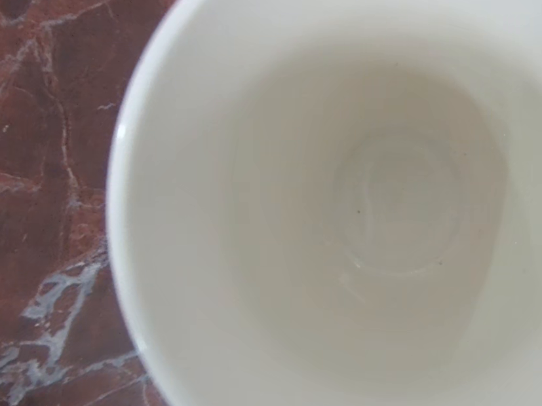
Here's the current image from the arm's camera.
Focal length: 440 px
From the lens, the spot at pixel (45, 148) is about one hundred eighty-seven millimetres away.
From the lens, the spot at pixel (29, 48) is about one hundred eighty-eight millimetres away.
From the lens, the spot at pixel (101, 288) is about one hundred eighty-two millimetres away.
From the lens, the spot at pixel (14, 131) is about one hundred eighty-nine millimetres away.
